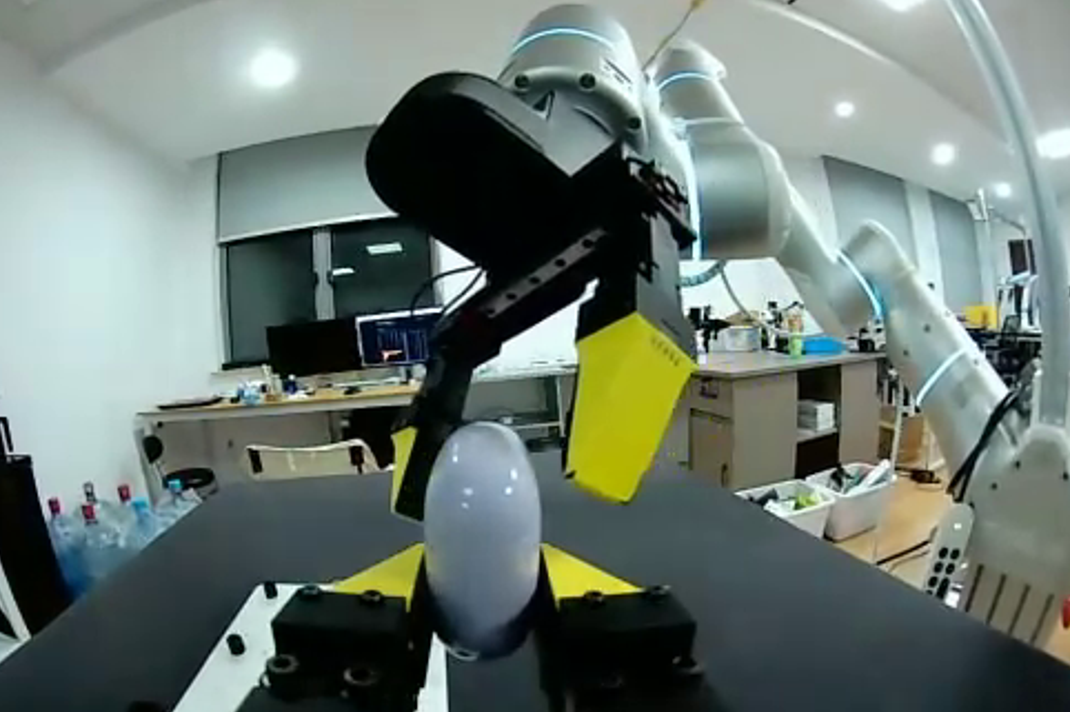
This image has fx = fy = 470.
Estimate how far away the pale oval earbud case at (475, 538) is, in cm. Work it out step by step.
True span ≈ 2.5 cm
Endpoints: (424, 535), (539, 542)
Span in the image = √((539 - 424)² + (542 - 535)²) = 115 px
Distance from the camera = focal length × true span / span in the image = 470 × 2.5 / 115 = 10.2 cm
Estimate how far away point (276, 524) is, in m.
0.49
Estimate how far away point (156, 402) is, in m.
2.38
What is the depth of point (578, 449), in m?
0.10
